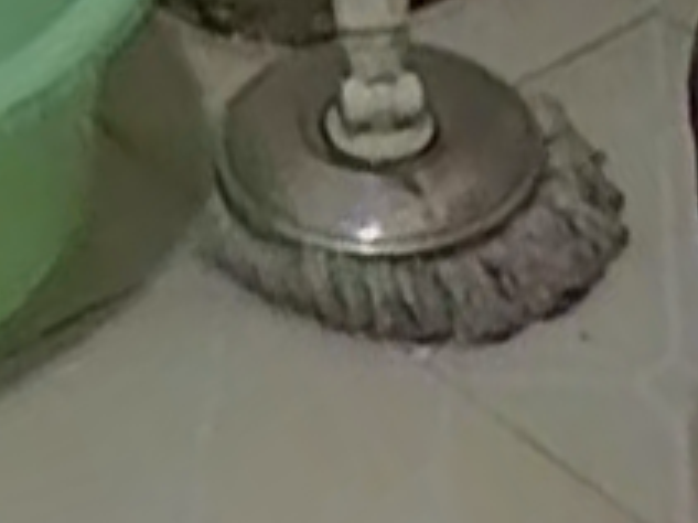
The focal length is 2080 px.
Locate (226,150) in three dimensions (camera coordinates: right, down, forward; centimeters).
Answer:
(-6.1, -5.5, 105.3)

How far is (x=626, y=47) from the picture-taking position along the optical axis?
3.962ft

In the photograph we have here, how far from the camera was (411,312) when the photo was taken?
3.131 feet

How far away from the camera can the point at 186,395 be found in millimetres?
904

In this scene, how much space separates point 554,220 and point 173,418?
0.222 metres

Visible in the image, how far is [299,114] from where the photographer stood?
3.416 ft

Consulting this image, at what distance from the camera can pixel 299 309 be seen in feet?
3.158

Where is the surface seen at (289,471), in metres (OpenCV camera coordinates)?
(-0.025, 0.089, 0.884)

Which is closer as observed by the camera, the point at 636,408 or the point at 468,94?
the point at 636,408

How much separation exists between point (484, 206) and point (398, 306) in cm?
11.1

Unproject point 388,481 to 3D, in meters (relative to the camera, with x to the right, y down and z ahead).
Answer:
(0.017, 0.094, 0.886)

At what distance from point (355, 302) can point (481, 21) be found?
0.900 ft

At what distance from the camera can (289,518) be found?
34.21 inches

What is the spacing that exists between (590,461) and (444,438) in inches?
2.53

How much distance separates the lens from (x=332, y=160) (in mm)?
1028

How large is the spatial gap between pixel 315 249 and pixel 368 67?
3.94 inches

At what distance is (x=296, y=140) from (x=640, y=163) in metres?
0.250

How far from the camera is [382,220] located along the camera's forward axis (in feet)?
3.366

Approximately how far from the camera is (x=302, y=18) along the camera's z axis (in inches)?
43.78
